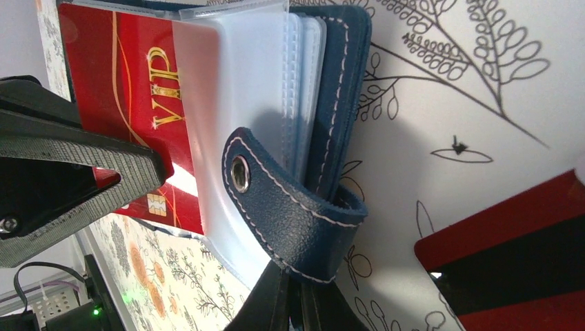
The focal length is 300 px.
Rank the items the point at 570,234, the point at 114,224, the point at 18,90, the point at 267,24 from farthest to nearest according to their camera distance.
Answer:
the point at 114,224
the point at 18,90
the point at 267,24
the point at 570,234

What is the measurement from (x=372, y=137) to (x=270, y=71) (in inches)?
1.16

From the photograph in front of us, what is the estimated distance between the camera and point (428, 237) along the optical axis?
0.216 ft

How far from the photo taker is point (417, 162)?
0.065 metres

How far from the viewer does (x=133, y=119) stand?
0.373 ft

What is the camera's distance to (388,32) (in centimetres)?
6.4

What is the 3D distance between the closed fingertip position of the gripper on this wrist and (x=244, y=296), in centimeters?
5.1

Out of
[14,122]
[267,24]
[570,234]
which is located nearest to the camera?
[570,234]

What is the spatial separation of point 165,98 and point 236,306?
9.9 centimetres

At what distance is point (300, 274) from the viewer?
67 mm

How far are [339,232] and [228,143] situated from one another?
3.8 centimetres

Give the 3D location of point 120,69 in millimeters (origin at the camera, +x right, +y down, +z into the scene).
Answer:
(-63, -36, 107)

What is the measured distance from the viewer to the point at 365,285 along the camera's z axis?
82 millimetres

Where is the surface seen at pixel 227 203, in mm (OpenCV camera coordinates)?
(-24, 13, 105)

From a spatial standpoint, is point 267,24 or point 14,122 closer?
point 267,24

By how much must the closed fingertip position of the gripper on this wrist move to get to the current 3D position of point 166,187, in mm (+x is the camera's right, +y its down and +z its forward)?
(-55, -26, 27)

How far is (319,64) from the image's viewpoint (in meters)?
0.063

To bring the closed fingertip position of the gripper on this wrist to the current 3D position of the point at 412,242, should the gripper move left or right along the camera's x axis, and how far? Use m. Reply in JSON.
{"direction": "right", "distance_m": 0.026}

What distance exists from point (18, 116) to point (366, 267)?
13.0 cm

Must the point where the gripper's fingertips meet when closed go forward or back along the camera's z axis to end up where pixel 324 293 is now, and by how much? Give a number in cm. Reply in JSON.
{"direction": "back", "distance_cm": 2.8}

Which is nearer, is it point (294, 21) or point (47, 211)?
point (294, 21)

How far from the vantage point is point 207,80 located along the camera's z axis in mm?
94

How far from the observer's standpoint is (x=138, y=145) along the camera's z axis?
11.4 cm

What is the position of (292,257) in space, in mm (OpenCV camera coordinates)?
(0, 20, 66)

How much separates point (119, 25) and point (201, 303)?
14.9 cm

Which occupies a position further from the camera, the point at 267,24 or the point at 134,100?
the point at 134,100

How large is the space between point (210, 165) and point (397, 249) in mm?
68
